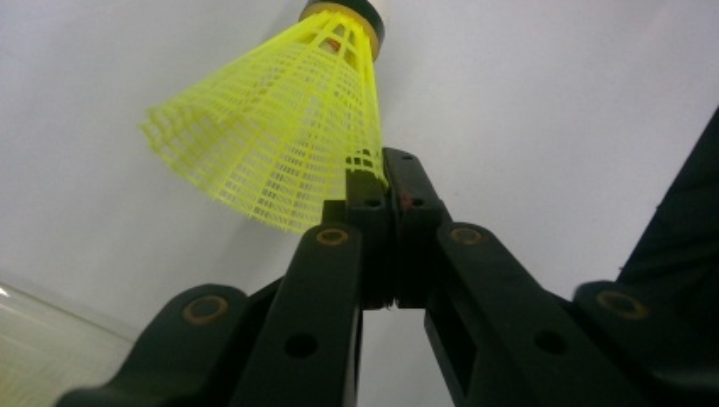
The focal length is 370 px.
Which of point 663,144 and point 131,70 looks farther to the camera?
point 663,144

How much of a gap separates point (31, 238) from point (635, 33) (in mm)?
377

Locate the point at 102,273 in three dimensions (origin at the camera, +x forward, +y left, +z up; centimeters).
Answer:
(13.7, 9.6, -2.6)

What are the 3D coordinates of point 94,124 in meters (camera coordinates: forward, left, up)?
(0.142, 0.104, 0.031)

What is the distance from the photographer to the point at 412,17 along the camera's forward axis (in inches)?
8.04

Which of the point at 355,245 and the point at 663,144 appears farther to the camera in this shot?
the point at 663,144

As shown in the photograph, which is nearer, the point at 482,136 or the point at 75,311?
the point at 75,311

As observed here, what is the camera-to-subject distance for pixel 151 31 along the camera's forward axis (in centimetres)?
15.5

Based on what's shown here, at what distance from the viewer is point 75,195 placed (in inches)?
5.37

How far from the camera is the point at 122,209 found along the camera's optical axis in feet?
0.465

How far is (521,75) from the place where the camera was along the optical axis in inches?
8.86

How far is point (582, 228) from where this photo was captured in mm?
220

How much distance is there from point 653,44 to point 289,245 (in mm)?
308

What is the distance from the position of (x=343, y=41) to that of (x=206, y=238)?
0.096 meters

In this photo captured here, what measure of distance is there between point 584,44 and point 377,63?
6.31 inches

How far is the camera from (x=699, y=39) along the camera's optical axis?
295 mm

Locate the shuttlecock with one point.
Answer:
[280,128]

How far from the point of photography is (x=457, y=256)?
0.236 feet
